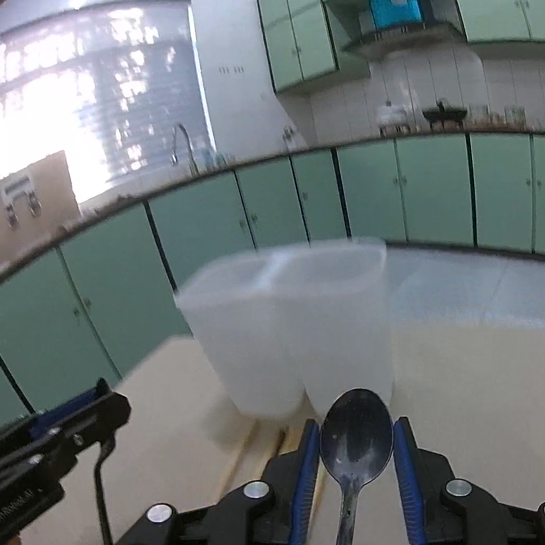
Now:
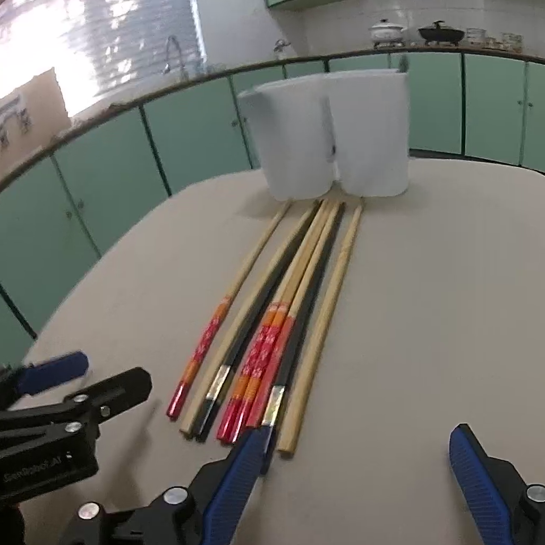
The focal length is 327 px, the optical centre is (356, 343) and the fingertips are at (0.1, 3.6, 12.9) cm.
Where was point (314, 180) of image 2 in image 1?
[277, 398]
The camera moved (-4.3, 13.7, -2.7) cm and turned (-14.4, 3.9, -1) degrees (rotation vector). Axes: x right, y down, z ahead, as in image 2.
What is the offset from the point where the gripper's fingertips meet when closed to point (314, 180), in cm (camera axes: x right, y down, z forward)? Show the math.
In image 1: (277, 398)
Lens distortion: too large to triangulate
Depth ≈ 28.7 cm
Right of the camera ≈ -4.0 cm
Down from the camera ≈ -15.8 cm
Offset = (right, down, depth) - fingertips = (-4.0, -15.8, 28.7) - (0.1, 3.6, 12.9) = (-4.1, -19.4, 15.8) cm
Between the fingers? no
